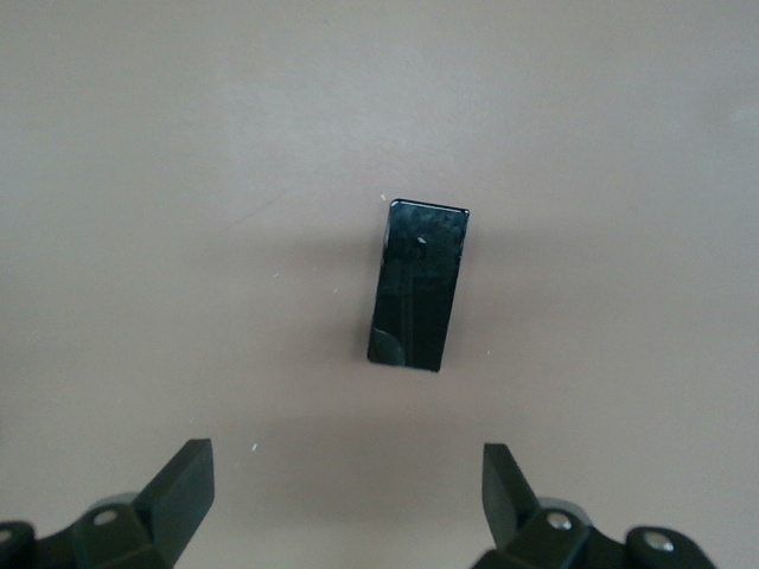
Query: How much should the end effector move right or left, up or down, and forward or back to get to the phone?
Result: 48 millimeters to the right, 30 millimeters up and 264 millimeters forward
